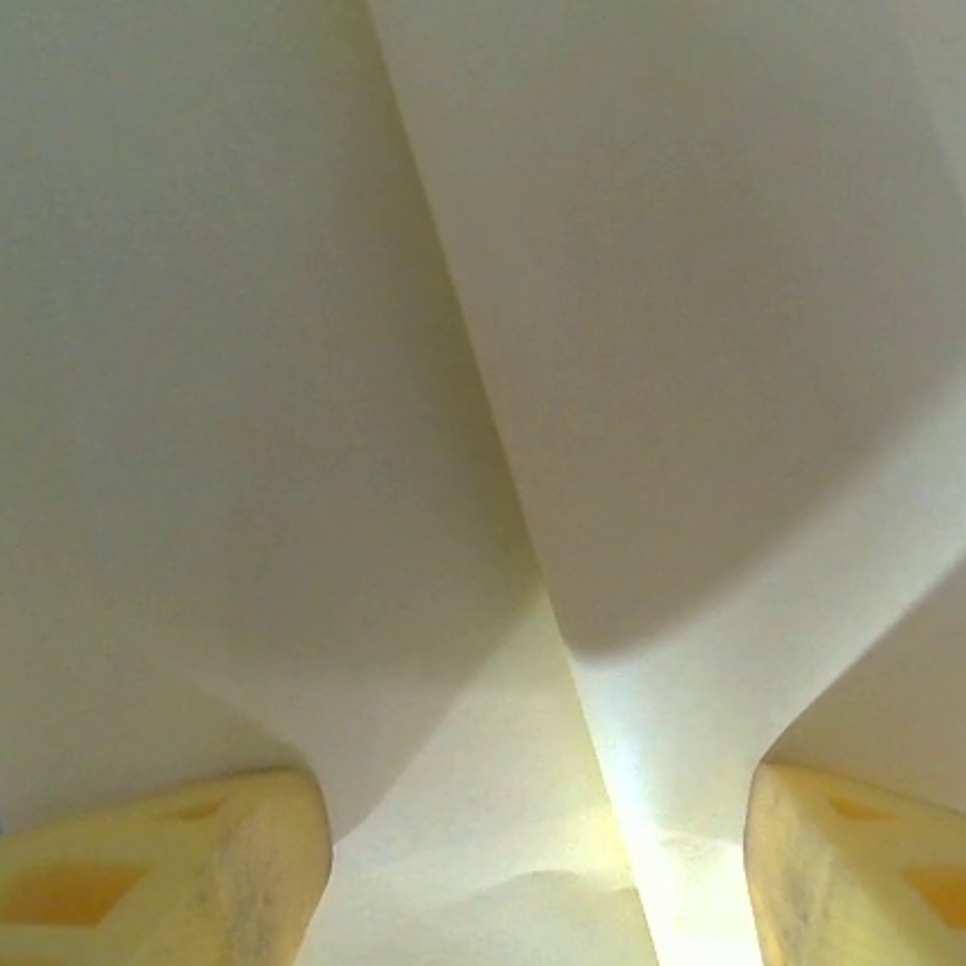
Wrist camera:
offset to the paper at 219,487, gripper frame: 25 mm left, 38 mm up and 3 mm back
